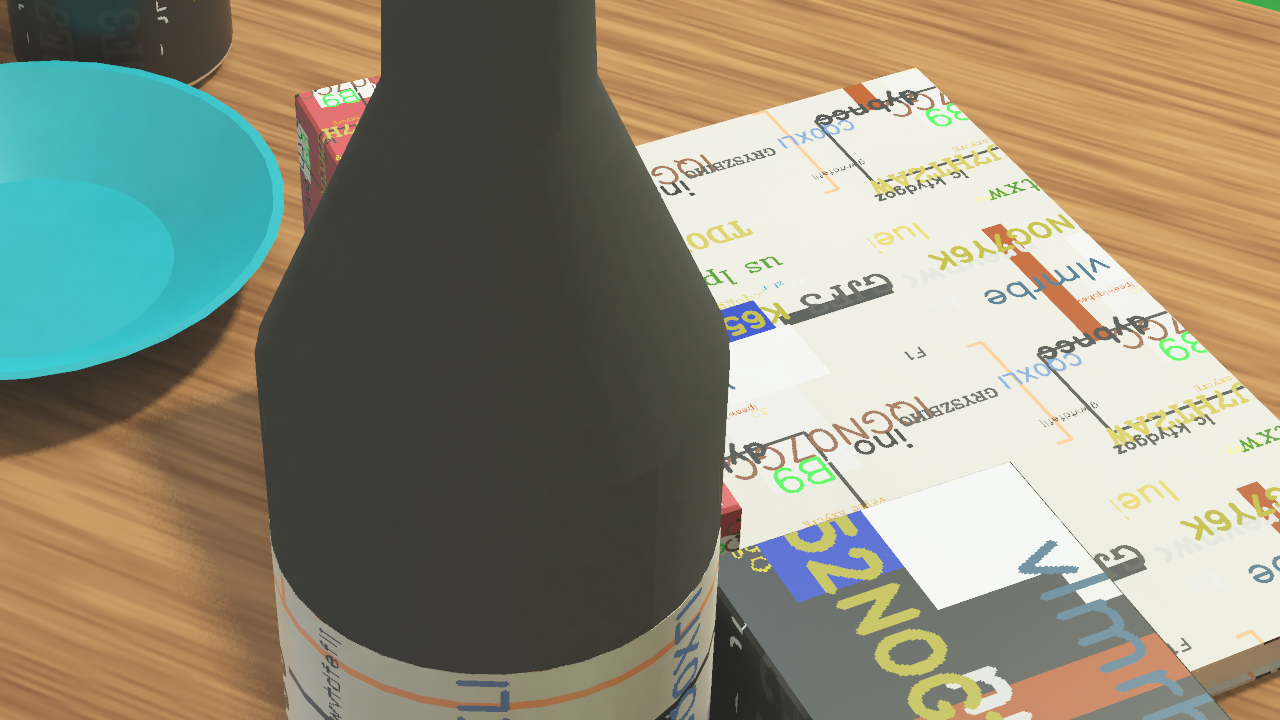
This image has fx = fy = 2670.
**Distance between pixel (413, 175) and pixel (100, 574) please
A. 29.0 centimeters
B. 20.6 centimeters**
A

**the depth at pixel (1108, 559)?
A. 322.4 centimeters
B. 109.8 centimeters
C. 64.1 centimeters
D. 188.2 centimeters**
C

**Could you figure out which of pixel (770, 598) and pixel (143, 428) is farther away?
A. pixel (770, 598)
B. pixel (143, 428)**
B

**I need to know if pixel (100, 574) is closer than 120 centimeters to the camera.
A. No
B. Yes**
B

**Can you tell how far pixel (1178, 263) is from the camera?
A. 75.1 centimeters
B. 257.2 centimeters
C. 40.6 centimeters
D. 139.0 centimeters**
A

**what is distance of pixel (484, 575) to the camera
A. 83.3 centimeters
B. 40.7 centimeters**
B

